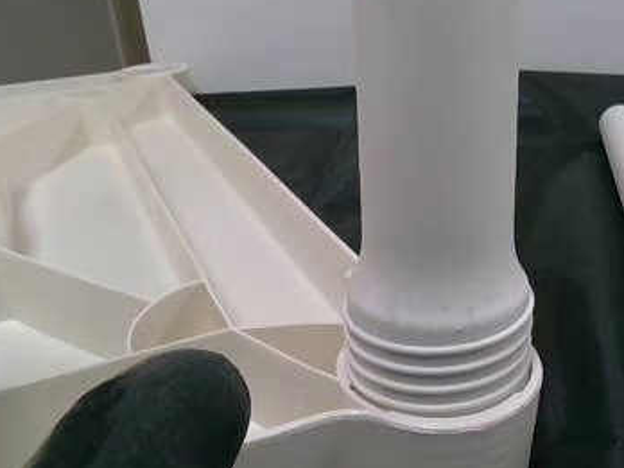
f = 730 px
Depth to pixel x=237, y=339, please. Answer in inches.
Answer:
about 8 in
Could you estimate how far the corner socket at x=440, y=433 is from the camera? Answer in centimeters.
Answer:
about 16 cm
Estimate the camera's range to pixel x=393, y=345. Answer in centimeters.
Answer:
about 16 cm
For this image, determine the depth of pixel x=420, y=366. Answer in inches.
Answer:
about 6 in
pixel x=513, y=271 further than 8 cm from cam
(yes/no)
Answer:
yes
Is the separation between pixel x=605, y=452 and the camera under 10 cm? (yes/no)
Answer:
no
